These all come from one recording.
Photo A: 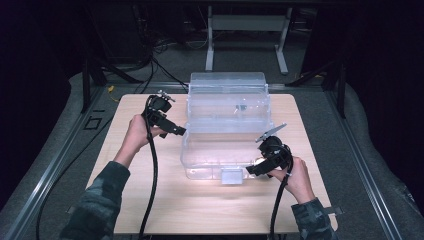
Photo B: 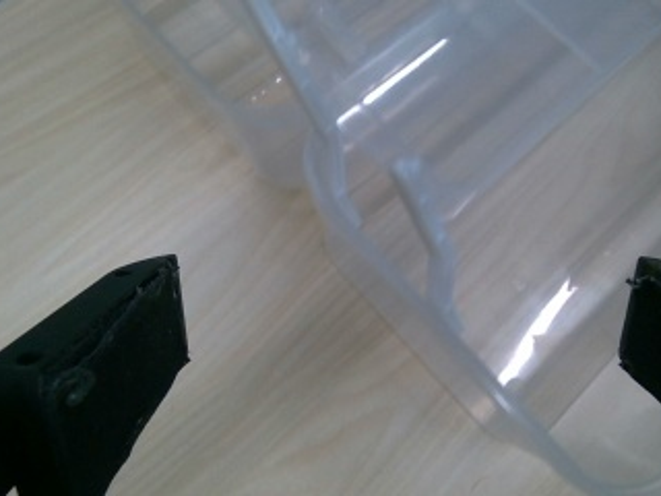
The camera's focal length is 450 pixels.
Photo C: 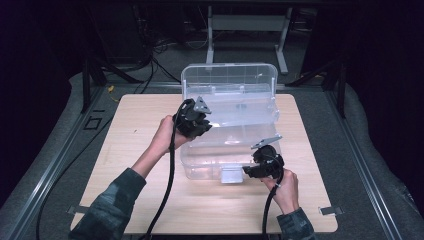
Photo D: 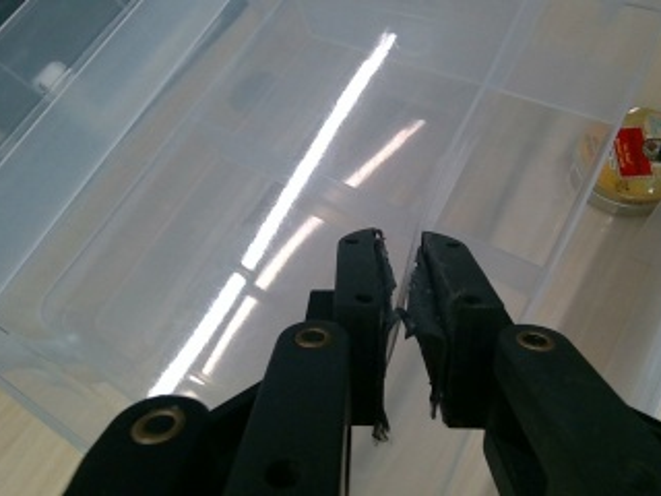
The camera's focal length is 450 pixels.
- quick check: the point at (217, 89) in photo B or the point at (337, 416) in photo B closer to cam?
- It's the point at (337, 416) in photo B.
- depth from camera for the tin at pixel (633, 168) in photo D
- Estimated at 265 millimetres.
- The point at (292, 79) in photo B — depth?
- Its depth is about 295 millimetres.
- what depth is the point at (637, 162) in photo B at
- About 282 millimetres from the camera.
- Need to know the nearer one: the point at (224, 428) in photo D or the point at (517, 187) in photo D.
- It's the point at (224, 428) in photo D.
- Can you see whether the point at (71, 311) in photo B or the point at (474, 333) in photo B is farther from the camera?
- It would be the point at (474, 333) in photo B.
